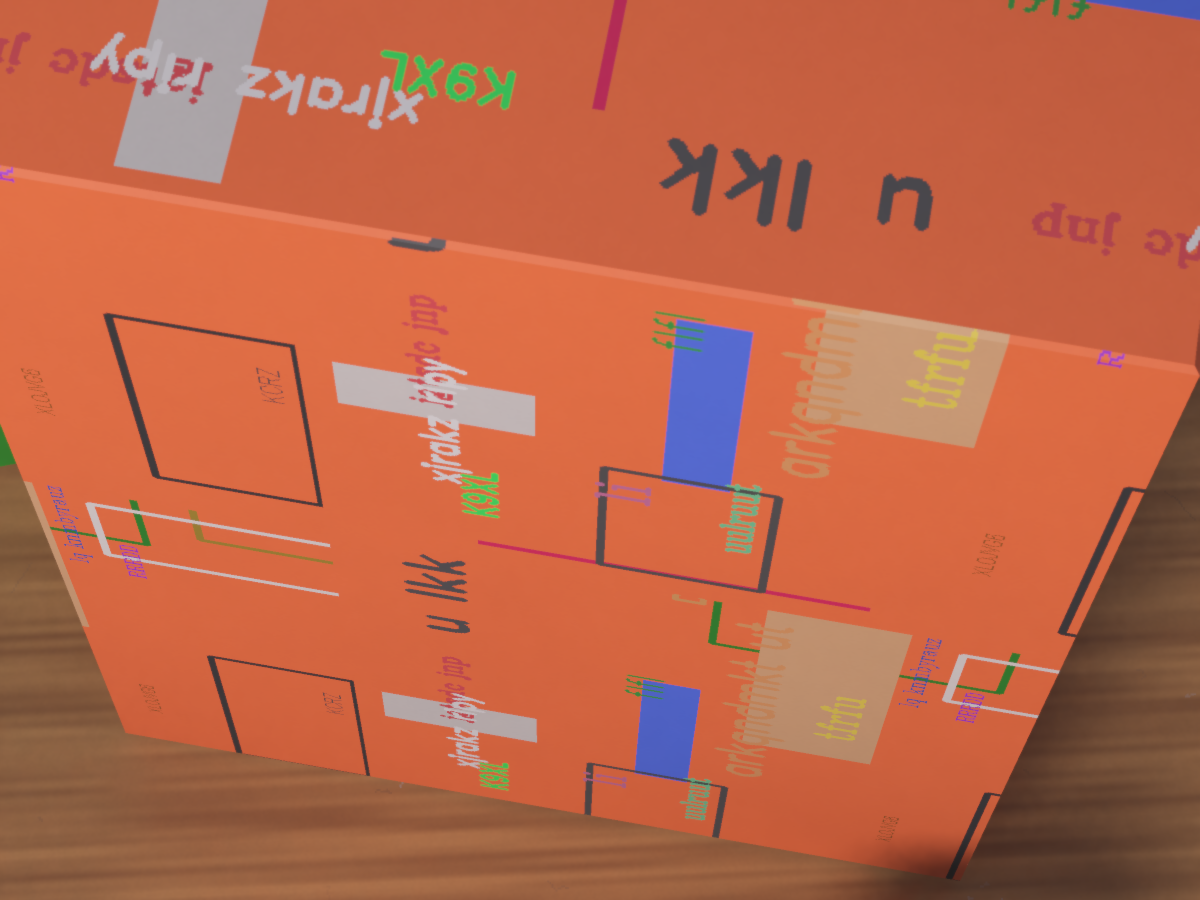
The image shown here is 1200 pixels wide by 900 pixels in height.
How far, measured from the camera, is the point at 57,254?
379 mm

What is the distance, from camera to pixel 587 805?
21.82 inches

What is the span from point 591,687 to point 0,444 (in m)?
0.142

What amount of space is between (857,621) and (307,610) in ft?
0.303

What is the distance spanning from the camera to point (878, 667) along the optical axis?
0.461 m

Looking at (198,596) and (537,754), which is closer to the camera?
(198,596)

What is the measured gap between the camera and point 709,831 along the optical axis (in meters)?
0.555

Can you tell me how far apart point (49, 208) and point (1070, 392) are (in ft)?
0.408

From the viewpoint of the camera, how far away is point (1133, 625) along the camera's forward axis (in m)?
0.577

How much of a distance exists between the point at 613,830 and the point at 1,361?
0.187m

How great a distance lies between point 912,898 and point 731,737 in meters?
0.071

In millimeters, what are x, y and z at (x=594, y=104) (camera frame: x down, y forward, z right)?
(-41, 365, -1)

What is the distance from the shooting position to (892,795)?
0.517 metres

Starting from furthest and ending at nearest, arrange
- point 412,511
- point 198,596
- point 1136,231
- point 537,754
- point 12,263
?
point 537,754 > point 198,596 > point 412,511 > point 12,263 > point 1136,231

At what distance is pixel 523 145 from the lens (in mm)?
363

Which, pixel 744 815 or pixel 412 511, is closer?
pixel 412 511

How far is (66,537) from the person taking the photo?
47.3 centimetres

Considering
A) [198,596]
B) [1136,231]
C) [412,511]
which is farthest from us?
[198,596]

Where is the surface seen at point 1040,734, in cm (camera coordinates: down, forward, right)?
(5.3, 56.8, 8.2)

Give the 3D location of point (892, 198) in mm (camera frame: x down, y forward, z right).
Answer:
(-30, 361, 35)

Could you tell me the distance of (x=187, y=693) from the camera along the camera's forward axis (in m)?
0.535

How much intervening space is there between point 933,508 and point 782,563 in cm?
3.4
